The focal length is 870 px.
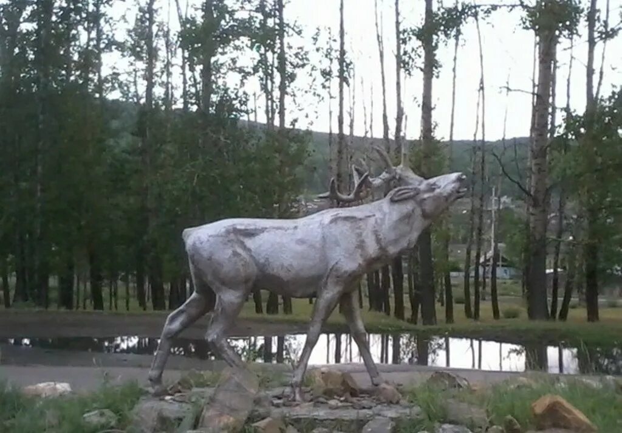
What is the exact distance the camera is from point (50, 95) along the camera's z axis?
74.4ft

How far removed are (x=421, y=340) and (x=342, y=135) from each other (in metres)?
9.41

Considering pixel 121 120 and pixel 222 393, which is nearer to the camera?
pixel 222 393

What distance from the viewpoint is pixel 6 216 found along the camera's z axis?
22641 millimetres

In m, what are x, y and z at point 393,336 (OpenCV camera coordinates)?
(1.72, 2.50, 18.08)

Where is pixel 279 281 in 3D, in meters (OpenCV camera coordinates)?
(-0.26, 0.54, 7.18)

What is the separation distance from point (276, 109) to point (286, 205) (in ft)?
14.0

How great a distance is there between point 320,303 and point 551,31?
1081 centimetres

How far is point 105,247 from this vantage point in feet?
82.5

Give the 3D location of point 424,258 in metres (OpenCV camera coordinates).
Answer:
(2.64, 0.98, 20.14)

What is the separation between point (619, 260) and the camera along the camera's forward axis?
22.0 meters

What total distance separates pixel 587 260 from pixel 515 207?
902cm

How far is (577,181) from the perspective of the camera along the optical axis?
58.1ft

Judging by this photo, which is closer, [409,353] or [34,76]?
[409,353]

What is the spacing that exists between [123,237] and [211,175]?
4937 millimetres

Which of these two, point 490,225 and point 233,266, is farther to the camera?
point 490,225

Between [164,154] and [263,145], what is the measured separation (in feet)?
9.97

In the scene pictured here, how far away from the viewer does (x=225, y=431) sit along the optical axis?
6359mm

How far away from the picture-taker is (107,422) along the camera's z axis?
22.0 feet

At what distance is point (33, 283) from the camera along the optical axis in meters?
24.2

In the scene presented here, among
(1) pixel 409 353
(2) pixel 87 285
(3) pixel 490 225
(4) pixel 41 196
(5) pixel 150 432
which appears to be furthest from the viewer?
(3) pixel 490 225

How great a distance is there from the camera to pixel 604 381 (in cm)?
797

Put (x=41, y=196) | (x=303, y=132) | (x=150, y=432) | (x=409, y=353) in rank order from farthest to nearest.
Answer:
(x=303, y=132)
(x=41, y=196)
(x=409, y=353)
(x=150, y=432)
